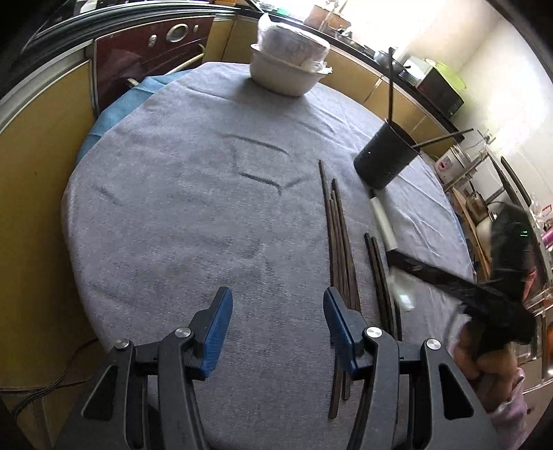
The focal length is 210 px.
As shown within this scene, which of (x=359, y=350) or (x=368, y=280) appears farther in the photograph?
(x=368, y=280)

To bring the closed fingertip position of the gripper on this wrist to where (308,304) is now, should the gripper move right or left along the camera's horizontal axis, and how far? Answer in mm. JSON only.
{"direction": "right", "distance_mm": 30}

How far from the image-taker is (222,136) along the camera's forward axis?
0.26m

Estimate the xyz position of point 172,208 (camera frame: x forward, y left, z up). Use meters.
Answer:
(0.184, 0.098, 0.028)

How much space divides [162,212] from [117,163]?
0.09 m

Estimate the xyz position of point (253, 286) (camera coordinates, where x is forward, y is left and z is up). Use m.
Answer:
(0.180, 0.020, -0.042)

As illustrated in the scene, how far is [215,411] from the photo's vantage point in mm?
118

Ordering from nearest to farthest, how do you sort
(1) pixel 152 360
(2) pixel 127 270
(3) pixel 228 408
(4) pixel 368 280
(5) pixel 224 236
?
(1) pixel 152 360 < (3) pixel 228 408 < (2) pixel 127 270 < (5) pixel 224 236 < (4) pixel 368 280

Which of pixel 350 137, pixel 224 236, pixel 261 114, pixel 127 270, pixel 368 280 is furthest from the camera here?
pixel 350 137

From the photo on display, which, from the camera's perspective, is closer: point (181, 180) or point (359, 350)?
point (359, 350)

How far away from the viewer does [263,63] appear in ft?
1.07

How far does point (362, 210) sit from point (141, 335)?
0.30 metres

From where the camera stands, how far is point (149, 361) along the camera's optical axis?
2.41 inches

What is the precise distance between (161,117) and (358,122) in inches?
18.57

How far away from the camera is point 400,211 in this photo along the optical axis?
0.34m

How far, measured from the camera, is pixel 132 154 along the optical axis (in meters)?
0.19

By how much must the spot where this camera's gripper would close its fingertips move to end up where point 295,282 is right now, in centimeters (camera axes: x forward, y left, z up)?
(6.6, -1.8, -0.7)

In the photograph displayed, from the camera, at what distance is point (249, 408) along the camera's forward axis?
127 mm

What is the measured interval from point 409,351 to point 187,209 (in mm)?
201

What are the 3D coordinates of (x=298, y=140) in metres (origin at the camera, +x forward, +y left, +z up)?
(0.312, -0.035, 0.154)

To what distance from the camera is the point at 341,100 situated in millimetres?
534

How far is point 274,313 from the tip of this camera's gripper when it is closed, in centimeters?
5.4

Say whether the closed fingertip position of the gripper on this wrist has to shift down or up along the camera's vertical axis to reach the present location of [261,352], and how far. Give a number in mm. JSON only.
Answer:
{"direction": "down", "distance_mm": 58}

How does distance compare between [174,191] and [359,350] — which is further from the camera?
[174,191]

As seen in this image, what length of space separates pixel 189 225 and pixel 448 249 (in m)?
0.51

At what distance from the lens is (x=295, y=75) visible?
1.104 ft

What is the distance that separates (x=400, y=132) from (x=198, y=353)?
40.2 cm
